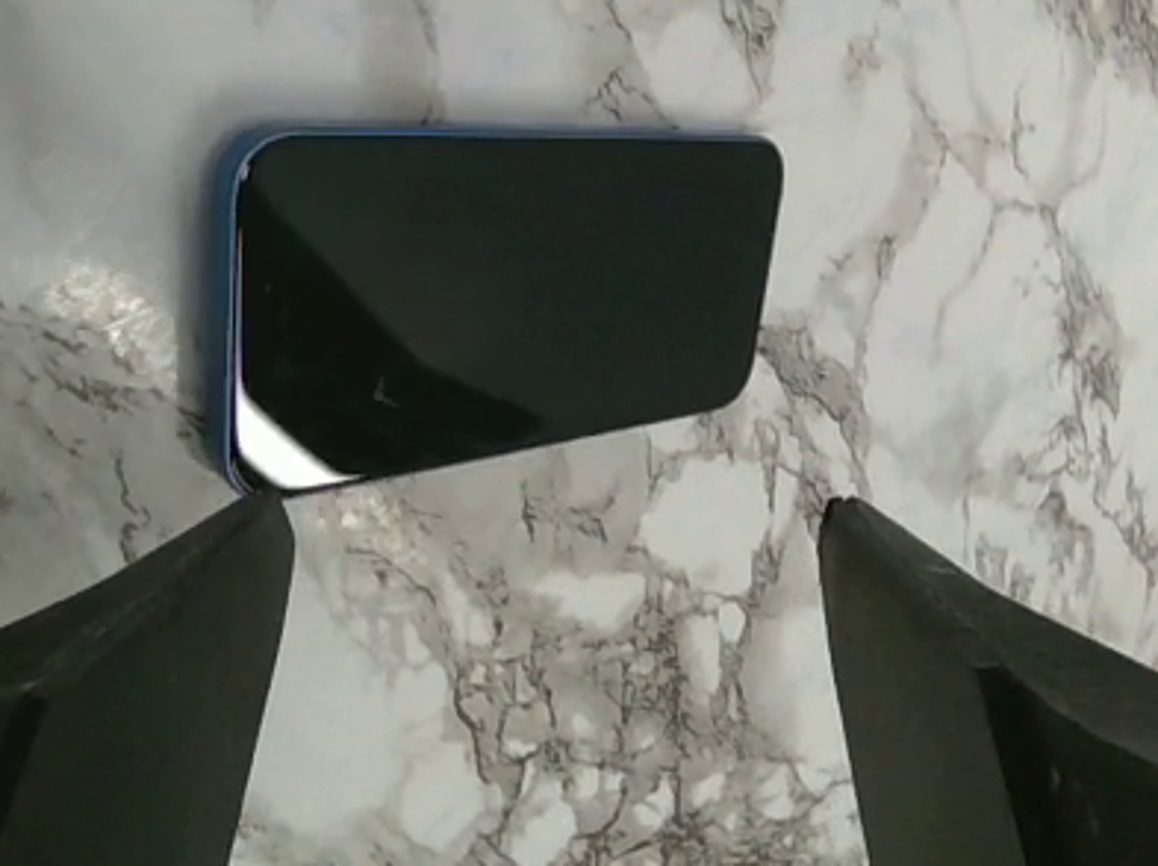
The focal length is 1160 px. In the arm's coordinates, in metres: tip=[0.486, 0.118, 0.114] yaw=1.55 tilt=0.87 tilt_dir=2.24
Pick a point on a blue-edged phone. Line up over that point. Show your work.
Blue-edged phone: pixel (440, 298)
Spot straight below the gripper: (250, 357)
Offset right in the image: about 0.041 m
Offset up in the image: about 0.002 m
Image right, in the arm's axes = (cos(yaw), sin(yaw)) = (cos(1.55), sin(1.55)) = (0.021, 1.000)
Image up, in the arm's axes = (-sin(yaw), cos(yaw)) = (-1.000, 0.021)
Move = offset right * image right + offset up * image up = 0.041 * (0.021, 1.000) + 0.002 * (-1.000, 0.021) = (-0.001, 0.041) m
Target = tip + move = (0.486, 0.118) + (-0.001, 0.041) = (0.485, 0.159) m
Length of the move = sqrt((-0.001)^2 + 0.041^2) = 0.041 m
Lined up before the move (within 0.02 m)? 0.041 >= 0.02, so no
